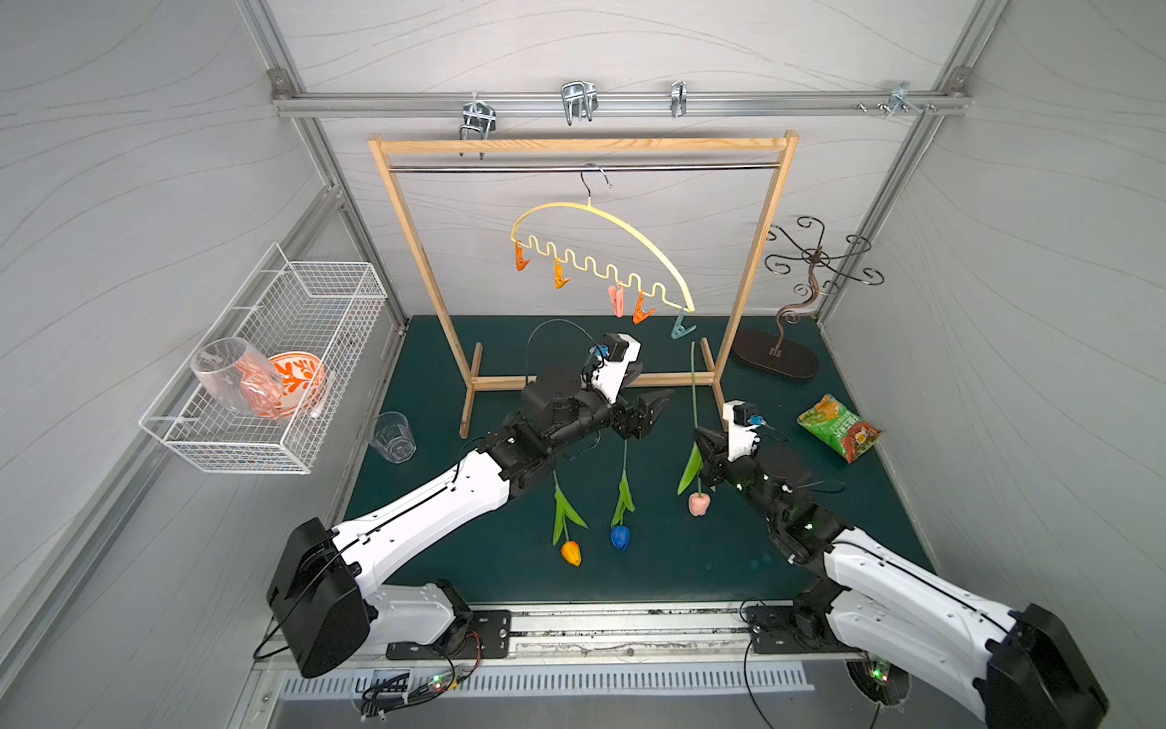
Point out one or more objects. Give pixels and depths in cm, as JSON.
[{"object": "clear drinking glass", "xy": [392, 438], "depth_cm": 99.2}]
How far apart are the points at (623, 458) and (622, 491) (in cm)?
8.2
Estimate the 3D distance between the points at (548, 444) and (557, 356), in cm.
61.7
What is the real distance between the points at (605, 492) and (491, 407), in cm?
34.7
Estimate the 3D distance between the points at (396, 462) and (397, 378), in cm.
24.7
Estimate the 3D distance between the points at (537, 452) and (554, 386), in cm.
9.0
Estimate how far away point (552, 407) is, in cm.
53.9
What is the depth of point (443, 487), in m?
0.491
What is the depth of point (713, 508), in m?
0.825
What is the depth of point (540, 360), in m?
1.148
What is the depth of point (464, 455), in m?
0.536
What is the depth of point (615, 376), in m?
0.606
